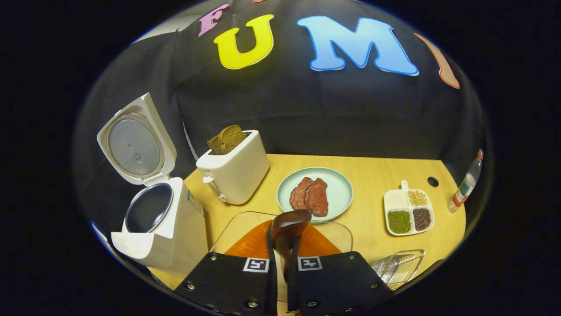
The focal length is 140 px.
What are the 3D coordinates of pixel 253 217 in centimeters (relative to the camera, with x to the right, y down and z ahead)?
(-7.2, 16.9, 34.2)

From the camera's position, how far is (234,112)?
514 mm

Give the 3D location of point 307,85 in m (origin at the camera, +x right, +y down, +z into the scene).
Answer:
(0.079, -0.260, 0.370)

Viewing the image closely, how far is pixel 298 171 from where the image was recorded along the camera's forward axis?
1.378ft

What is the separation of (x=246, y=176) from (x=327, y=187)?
0.230m

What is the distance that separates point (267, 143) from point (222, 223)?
37.7 cm

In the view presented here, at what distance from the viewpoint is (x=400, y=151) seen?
35.3 cm

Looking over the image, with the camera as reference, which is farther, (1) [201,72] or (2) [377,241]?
(1) [201,72]

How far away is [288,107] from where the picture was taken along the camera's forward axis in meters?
0.439

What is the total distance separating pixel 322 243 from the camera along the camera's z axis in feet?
0.296

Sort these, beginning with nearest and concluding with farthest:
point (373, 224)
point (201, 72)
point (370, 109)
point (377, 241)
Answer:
point (377, 241) < point (373, 224) < point (370, 109) < point (201, 72)

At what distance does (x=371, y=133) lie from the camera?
37.1 centimetres

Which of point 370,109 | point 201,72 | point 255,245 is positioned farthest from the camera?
point 201,72

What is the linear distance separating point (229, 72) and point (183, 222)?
1.835ft

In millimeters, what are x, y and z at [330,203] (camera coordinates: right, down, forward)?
(122, 121, 320)

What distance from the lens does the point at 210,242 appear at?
0.279 metres

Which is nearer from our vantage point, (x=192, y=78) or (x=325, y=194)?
(x=325, y=194)

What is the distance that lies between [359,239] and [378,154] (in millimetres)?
328

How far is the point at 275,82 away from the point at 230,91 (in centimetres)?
19.1

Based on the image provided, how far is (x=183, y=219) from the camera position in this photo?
0.649 ft

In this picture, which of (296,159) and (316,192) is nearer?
(316,192)

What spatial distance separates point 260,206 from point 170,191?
0.242 m

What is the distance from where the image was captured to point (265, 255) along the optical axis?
0.076 m
